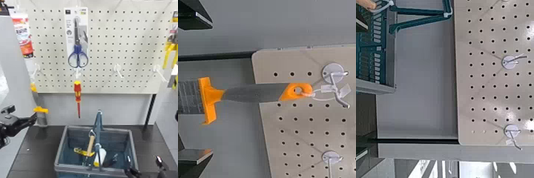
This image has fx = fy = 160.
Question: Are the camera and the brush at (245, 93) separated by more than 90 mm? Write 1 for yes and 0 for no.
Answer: 1

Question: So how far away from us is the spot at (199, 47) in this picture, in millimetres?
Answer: around 337 mm

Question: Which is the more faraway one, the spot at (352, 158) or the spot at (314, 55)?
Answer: the spot at (352, 158)

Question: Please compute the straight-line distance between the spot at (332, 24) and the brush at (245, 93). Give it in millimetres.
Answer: around 175 mm

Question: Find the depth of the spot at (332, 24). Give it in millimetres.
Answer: around 246 mm

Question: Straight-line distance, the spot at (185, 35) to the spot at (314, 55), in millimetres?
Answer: around 251 mm

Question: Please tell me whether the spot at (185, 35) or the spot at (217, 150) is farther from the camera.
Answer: the spot at (217, 150)

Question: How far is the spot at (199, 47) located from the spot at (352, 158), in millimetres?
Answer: around 372 mm

